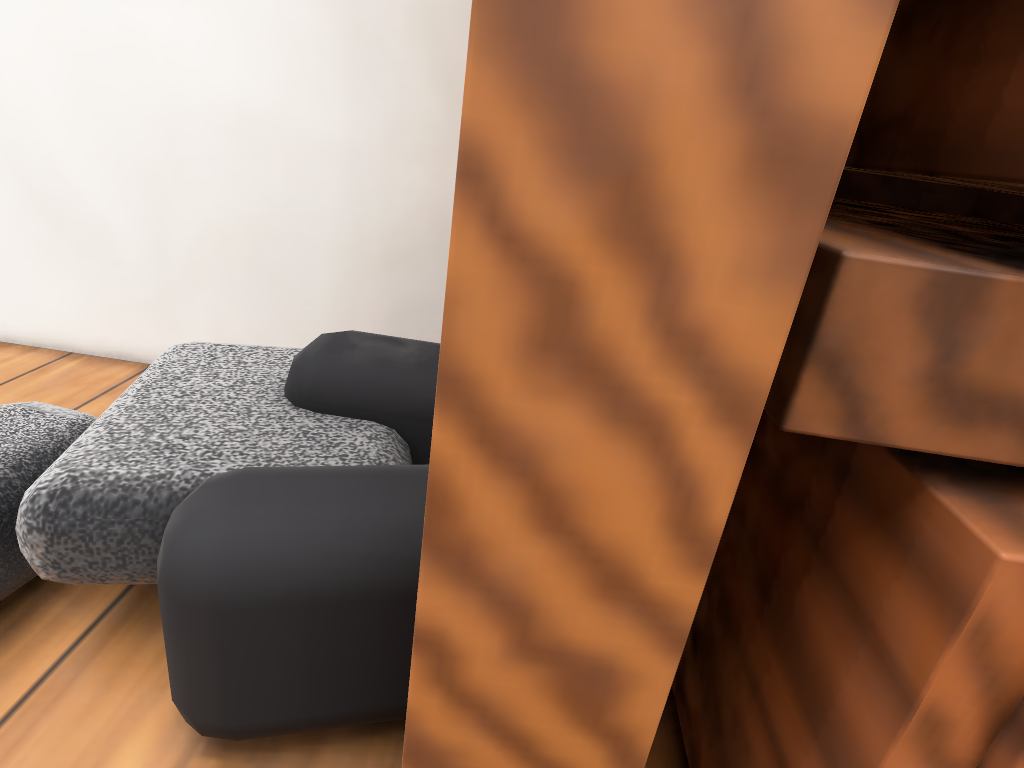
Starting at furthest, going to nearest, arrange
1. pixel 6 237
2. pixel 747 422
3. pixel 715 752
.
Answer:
pixel 6 237, pixel 715 752, pixel 747 422

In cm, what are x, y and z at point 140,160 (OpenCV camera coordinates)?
(-54.6, -32.9, 86.9)

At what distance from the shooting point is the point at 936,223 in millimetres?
411

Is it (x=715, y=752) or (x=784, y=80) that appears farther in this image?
(x=715, y=752)

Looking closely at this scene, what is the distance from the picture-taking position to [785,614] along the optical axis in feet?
0.957

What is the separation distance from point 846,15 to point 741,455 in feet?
0.349

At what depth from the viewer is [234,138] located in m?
0.848

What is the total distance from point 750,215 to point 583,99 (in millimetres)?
48

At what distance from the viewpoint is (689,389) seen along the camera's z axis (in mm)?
159

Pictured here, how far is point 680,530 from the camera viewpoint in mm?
177

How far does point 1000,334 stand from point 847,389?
0.045 metres

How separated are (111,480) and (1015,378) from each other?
0.536 meters

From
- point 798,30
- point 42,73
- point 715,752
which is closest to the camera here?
point 798,30

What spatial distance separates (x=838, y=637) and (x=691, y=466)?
141mm

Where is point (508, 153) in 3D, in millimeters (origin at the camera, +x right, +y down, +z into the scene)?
(-1, -54, 140)

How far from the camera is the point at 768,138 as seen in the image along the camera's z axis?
0.135 m

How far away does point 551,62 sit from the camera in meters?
0.132

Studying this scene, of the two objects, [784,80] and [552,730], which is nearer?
[784,80]

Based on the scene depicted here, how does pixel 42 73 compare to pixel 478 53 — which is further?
pixel 42 73

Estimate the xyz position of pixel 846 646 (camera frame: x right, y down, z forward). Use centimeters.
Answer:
(13.6, 10.6, 24.0)

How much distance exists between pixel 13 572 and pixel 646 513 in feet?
1.871

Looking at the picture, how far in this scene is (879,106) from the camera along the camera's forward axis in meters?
0.276

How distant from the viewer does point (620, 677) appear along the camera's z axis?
7.91 inches
